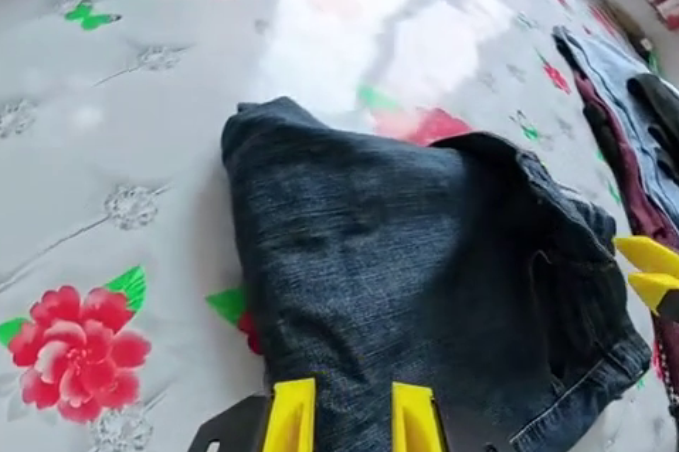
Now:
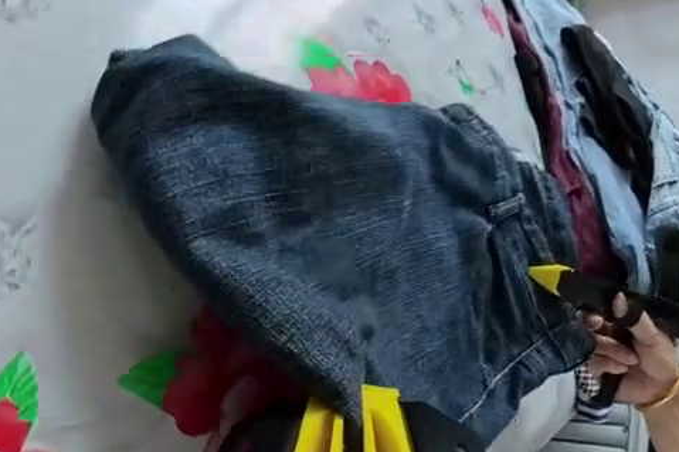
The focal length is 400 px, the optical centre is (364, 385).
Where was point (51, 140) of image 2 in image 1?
[182, 143]
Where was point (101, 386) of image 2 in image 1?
[192, 299]
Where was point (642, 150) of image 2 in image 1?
out of view
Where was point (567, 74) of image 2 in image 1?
[639, 122]
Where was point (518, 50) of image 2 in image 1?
[586, 103]
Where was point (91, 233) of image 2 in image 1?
[203, 201]
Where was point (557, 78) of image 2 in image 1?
[630, 127]
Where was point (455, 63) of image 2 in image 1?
[517, 112]
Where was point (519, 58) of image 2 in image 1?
[588, 111]
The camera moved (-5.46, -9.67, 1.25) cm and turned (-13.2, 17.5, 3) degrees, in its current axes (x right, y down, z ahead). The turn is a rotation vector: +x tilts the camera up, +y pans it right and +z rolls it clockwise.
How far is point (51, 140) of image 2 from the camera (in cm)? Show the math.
In image 1: (182, 143)
Lens distortion: too large to triangulate
Estimated depth ≈ 13.4 cm
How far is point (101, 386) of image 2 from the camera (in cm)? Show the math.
In image 1: (192, 299)
Lens distortion: too large to triangulate
Estimated depth ≈ 16.6 cm
